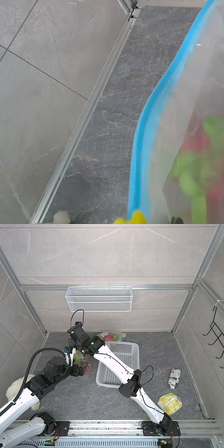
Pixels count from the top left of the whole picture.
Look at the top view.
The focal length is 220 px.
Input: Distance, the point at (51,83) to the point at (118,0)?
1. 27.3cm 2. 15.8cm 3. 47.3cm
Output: 1.
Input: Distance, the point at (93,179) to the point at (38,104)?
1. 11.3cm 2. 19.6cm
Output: 2.
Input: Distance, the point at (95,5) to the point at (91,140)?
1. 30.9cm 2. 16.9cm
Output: 1.
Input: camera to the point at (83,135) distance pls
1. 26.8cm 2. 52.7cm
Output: 2.
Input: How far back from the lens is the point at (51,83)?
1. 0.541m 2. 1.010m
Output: 1.
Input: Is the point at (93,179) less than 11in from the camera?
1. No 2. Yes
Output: 1.
